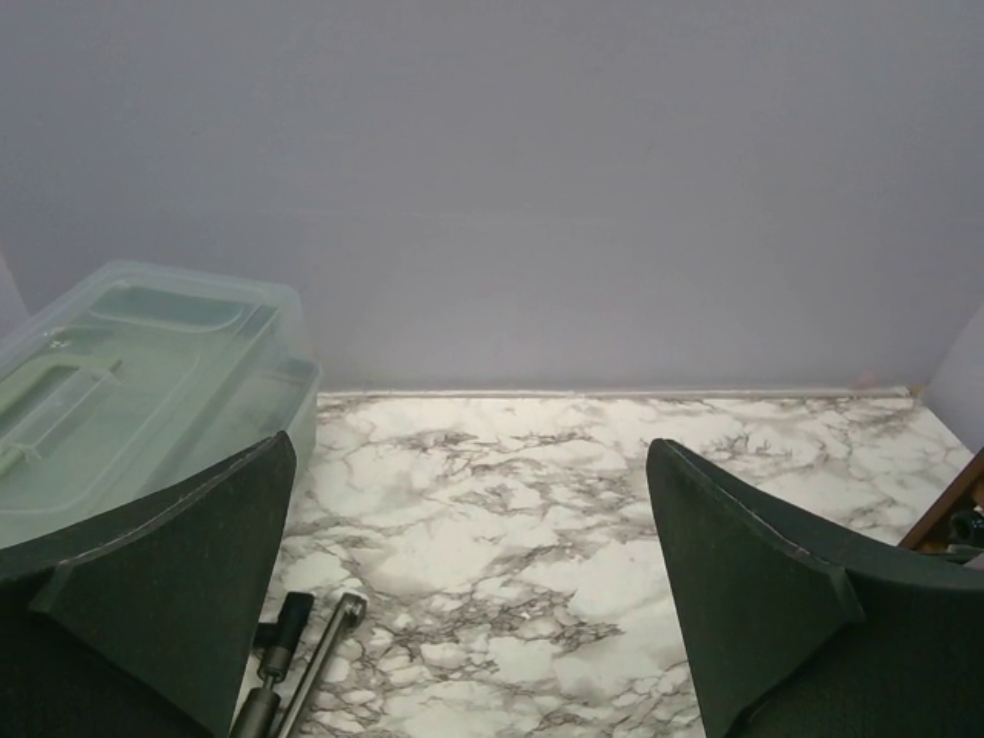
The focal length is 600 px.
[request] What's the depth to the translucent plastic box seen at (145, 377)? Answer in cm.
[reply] 44.8 cm
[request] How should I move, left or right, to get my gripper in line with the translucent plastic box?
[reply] left
